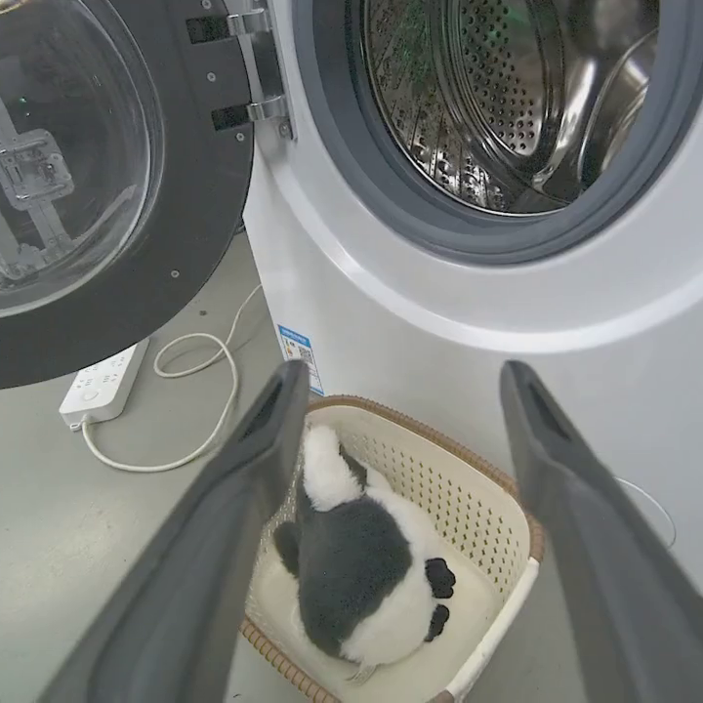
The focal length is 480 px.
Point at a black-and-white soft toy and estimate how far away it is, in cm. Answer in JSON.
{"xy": [360, 543], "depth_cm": 43.6}
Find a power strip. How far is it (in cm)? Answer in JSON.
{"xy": [101, 389], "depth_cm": 81.9}
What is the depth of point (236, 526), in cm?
7.6
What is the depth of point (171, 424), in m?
0.770
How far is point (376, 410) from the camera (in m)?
0.529
